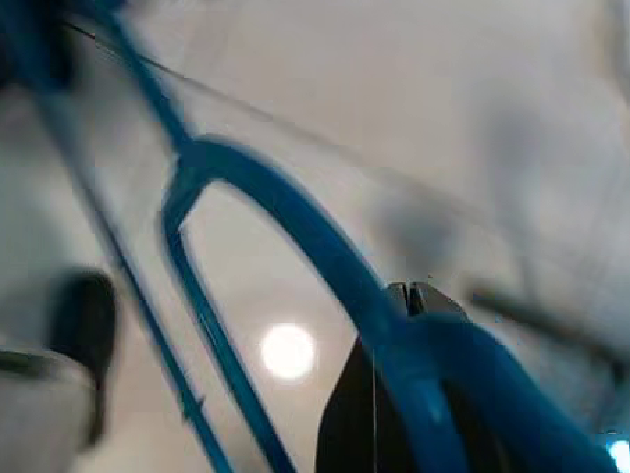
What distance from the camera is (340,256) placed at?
82 mm

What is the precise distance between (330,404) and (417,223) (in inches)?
25.48

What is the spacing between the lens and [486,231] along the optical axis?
0.732 meters

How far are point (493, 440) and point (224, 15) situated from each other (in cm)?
66.6

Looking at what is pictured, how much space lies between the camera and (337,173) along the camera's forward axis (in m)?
0.686

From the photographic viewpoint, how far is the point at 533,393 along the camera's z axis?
0.225ft

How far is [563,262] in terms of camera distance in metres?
0.761

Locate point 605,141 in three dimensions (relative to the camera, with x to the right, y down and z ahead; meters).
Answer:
(0.418, -0.138, 0.774)

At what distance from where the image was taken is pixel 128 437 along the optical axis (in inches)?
24.66

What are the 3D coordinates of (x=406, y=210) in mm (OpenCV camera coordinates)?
(116, -33, 707)

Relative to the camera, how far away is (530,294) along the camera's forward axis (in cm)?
74.2

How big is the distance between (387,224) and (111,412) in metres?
0.376

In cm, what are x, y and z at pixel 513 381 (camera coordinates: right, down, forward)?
(2.5, 1.8, 6.8)

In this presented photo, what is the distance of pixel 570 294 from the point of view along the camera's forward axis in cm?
76.4

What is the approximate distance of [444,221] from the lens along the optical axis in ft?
2.355
